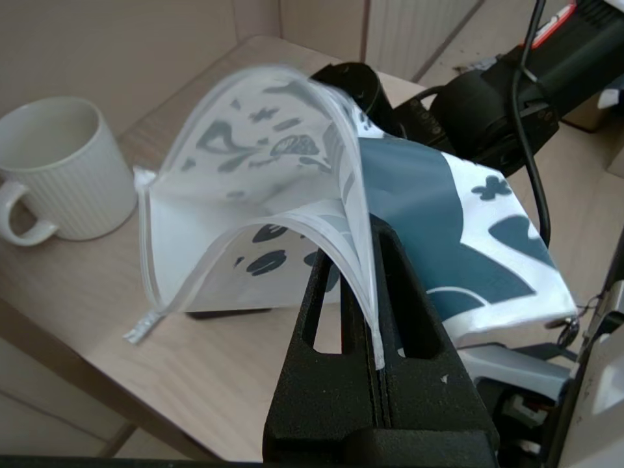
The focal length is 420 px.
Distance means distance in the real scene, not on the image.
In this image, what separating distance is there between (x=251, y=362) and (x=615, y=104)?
154.3 centimetres

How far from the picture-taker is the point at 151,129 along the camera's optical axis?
1.579 feet

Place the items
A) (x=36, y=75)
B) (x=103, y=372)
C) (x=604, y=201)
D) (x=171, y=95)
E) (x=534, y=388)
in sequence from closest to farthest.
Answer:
(x=103, y=372) < (x=36, y=75) < (x=171, y=95) < (x=534, y=388) < (x=604, y=201)

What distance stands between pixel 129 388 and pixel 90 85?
1.056 ft

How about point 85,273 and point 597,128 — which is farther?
point 597,128

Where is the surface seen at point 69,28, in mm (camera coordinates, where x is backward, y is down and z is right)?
(-420, -202, -238)

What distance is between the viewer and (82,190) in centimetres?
36.0

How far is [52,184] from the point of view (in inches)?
13.55

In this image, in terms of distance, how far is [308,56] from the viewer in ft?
1.95

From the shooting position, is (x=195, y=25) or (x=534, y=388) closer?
(x=195, y=25)

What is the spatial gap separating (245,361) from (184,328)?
5.8 centimetres

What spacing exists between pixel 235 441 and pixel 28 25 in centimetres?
40.0

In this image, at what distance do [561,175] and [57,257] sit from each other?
4.885ft

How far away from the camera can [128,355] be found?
33.3cm

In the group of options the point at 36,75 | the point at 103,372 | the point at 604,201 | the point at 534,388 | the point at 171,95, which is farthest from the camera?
the point at 604,201

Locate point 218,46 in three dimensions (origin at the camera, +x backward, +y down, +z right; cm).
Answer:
(-58.4, -25.6, -12.8)

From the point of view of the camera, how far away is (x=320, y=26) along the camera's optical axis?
0.61 metres

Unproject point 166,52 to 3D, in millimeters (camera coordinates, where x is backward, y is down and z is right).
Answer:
(-521, -221, -177)

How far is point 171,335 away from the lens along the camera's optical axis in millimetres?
341

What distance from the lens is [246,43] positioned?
23.90 inches

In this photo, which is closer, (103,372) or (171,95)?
(103,372)

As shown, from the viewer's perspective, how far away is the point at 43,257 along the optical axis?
38.6 centimetres

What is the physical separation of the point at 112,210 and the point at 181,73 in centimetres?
23.8
